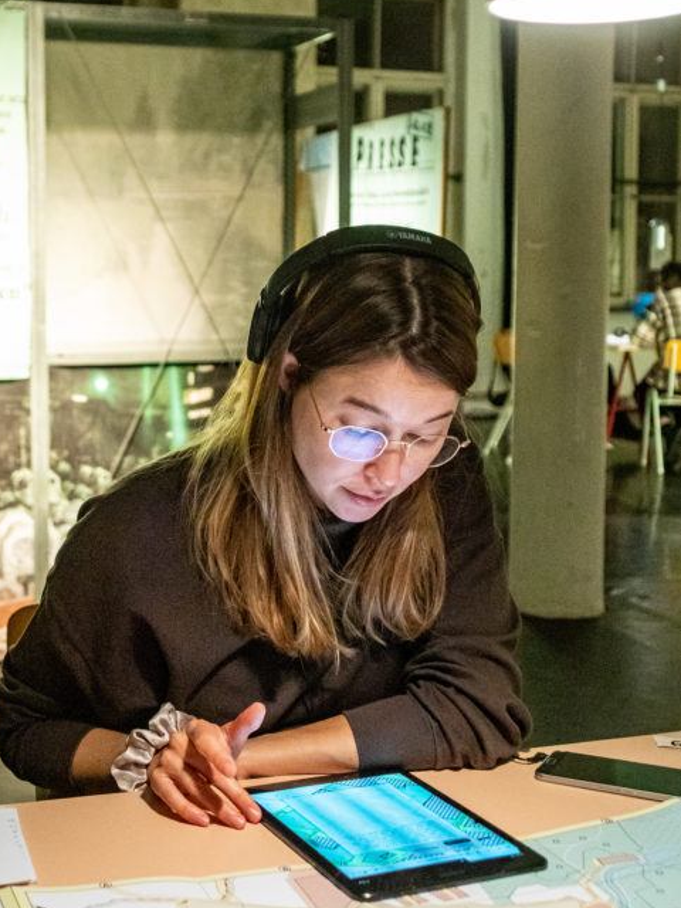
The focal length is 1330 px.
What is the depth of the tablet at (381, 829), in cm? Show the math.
Edge pixels: (252, 791), (546, 862)
Real size ≈ 31.9 cm
Size in pixels = √((546 − 252)² + (862 − 791)²) = 302 px
Distance from the camera = focal length × real size / size in pixels = 1330 × 31.9 / 302 = 140.5 cm
